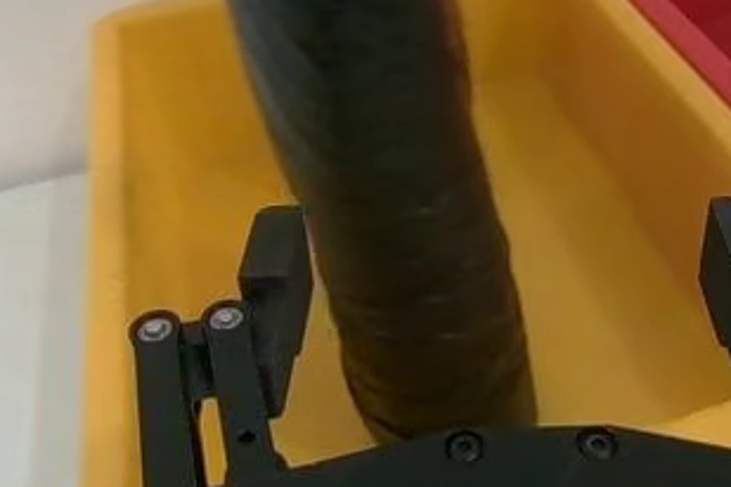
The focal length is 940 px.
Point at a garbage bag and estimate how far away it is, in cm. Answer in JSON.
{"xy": [367, 166], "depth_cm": 18.2}
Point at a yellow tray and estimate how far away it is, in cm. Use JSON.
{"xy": [154, 284], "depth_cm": 27.2}
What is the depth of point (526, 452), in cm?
11.6
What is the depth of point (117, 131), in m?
0.297
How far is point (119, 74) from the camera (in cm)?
32.2
